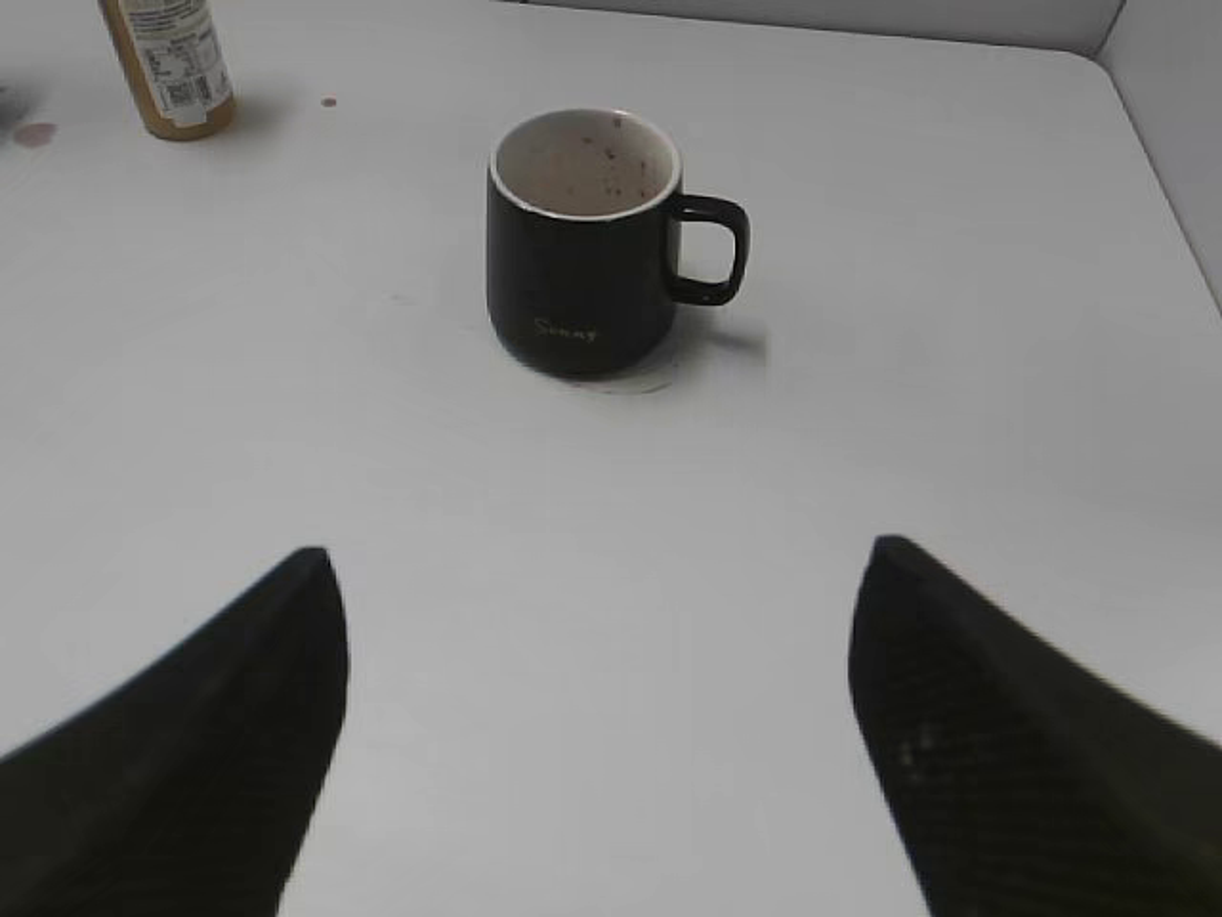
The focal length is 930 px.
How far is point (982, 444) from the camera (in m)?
0.41
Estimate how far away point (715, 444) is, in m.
0.40
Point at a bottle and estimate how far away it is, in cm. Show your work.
Location: (167, 46)
Opposite edges: (126, 76), (218, 50)
Apparent size = √((218 - 126)² + (76 - 50)²) = 96 px
Actual size ≈ 4.8 cm
Depth = focal length × actual size / apparent size = 930 × 4.8 / 96 = 46.5 cm
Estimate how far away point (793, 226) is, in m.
0.50
